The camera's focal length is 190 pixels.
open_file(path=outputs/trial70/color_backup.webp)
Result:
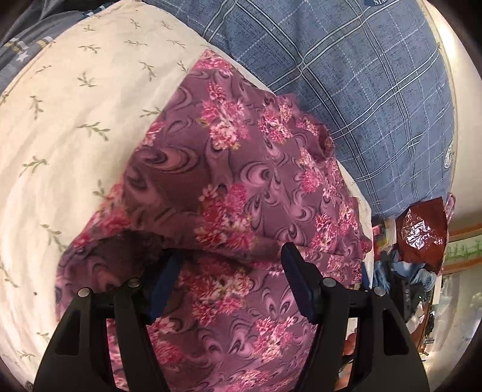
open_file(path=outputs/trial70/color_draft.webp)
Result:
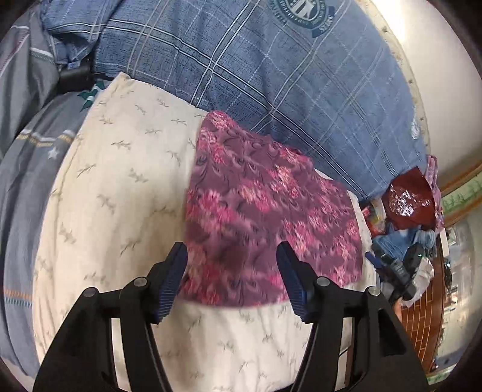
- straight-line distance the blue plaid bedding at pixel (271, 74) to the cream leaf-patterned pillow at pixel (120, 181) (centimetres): 29.2
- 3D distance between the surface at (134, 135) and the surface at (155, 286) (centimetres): 21.3
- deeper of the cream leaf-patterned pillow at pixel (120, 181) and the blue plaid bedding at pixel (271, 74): blue plaid bedding
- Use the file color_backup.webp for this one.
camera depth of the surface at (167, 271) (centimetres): 8.7
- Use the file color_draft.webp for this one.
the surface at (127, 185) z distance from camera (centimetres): 18.9
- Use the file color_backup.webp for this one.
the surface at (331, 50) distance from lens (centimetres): 18.2
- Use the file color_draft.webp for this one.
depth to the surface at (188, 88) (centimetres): 27.2
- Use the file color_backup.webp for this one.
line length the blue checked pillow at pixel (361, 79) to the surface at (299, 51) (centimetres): 12.0
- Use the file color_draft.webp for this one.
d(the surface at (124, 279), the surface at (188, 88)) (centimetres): 29.4
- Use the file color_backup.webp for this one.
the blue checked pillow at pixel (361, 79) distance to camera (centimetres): 20.7
